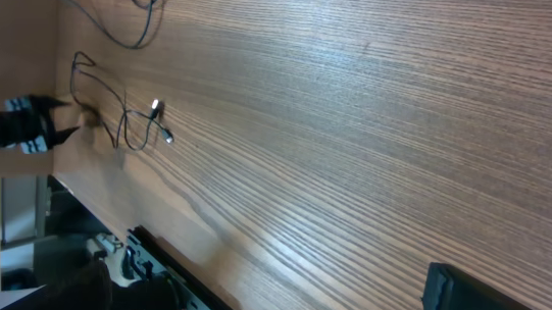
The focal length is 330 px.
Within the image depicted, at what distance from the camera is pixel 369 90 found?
0.305 m

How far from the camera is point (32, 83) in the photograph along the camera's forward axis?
724mm

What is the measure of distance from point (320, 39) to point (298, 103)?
6.8cm

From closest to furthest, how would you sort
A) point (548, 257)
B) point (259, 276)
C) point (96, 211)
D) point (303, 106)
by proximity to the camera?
point (548, 257) → point (303, 106) → point (259, 276) → point (96, 211)

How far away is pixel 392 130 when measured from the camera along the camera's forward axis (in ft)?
0.970

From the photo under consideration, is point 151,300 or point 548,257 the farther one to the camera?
point 151,300

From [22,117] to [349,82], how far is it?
54.7 cm

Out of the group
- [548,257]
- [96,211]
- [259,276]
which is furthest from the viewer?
[96,211]

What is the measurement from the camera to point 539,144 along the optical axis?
0.233 m

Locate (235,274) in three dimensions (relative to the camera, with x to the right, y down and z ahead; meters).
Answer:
(-0.054, 0.160, 0.438)

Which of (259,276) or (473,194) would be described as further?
(259,276)

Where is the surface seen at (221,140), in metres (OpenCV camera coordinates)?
(-0.070, -0.019, 0.431)

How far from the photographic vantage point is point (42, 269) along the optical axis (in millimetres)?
2356

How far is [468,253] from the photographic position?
26.6cm

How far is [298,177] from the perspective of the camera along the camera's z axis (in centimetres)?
36.1

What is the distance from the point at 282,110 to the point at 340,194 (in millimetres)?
111

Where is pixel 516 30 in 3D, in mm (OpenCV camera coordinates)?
(172, -89, 236)

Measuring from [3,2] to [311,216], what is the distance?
74.1cm

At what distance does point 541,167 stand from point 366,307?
19.5cm

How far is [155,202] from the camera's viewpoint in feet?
1.770

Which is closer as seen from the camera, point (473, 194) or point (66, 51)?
point (473, 194)

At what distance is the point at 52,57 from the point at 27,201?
1834 millimetres

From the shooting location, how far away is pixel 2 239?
6.736ft
